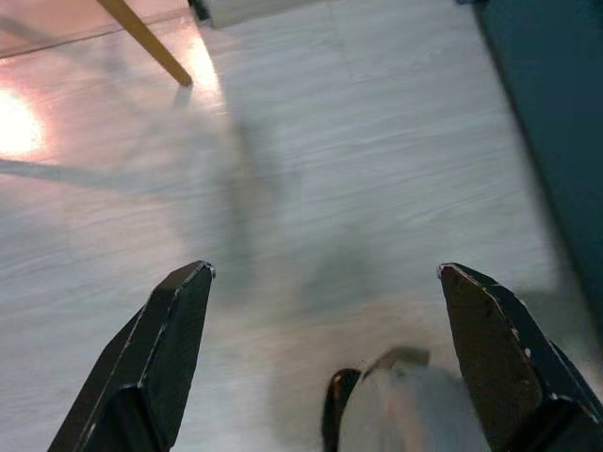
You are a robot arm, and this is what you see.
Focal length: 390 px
Report the depth value at the pale wood floor at [312, 141]. [cm] 65.1
If you stretched a string from pixel [149, 208] straight to the pale wood floor at [312, 141], how long would it be? [cm] 28.7
How far off is pixel [432, 242] from pixel [192, 314]? [cm] 57.1
How far is pixel [432, 242] from where the picture was taken? [cm] 61.5
is pixel [226, 41] behind pixel [192, 314] depth-wise
(yes/no) Yes.
What is the direct line distance between pixel [316, 219] and pixel [226, 41]? [cm] 36.3
What's the depth to pixel [45, 311]? [cm] 59.5
